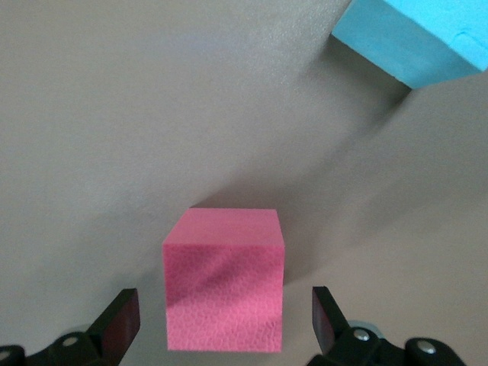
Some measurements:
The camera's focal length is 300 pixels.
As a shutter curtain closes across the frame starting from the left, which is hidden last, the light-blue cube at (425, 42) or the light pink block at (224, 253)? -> the light-blue cube
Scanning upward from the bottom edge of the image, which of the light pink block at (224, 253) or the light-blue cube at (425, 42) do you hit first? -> the light pink block
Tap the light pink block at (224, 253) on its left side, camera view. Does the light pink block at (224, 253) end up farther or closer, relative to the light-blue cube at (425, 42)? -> closer
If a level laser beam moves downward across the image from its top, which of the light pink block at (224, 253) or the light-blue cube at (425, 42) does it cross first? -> the light-blue cube
